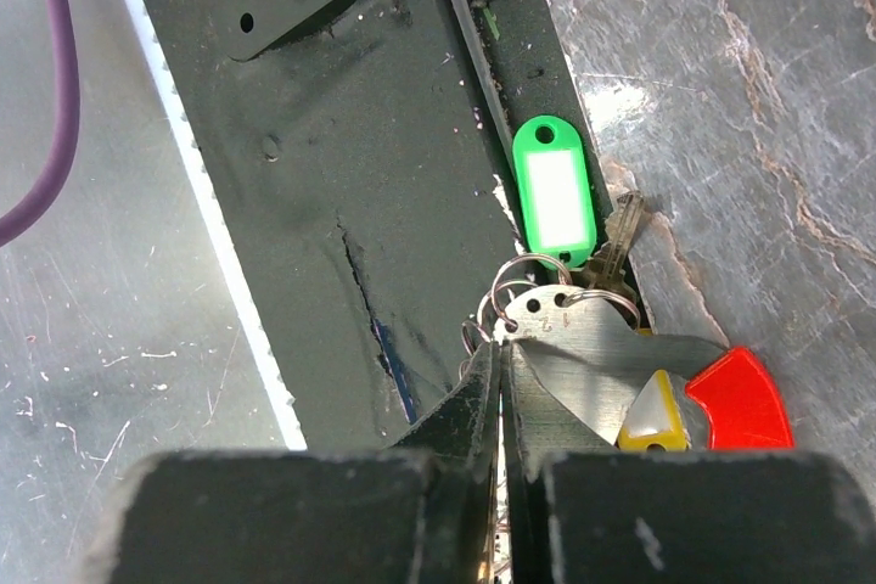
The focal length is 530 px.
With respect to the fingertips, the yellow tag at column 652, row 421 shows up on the right side of the frame.
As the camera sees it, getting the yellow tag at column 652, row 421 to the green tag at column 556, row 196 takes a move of 0.025 m to the left, 0.064 m up and 0.013 m forward.
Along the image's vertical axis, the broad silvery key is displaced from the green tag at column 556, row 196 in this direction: down.
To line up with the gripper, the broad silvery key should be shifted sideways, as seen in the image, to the left.
